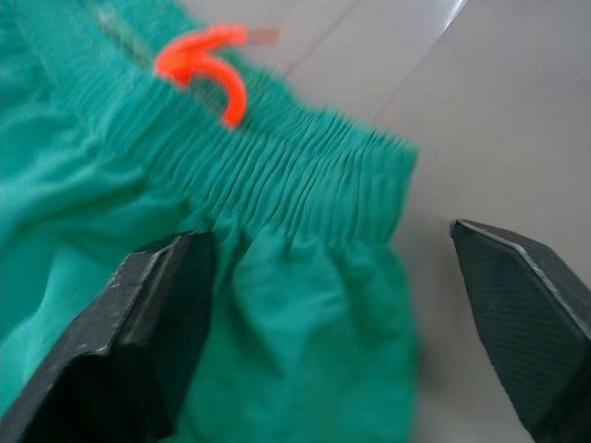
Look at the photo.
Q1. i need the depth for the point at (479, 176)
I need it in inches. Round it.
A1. 4 in

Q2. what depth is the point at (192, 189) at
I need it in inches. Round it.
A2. 4 in

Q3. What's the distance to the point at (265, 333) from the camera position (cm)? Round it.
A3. 8 cm

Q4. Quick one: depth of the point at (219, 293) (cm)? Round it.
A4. 9 cm

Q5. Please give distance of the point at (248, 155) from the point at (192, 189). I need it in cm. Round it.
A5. 2 cm

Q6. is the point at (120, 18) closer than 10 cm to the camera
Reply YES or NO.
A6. NO

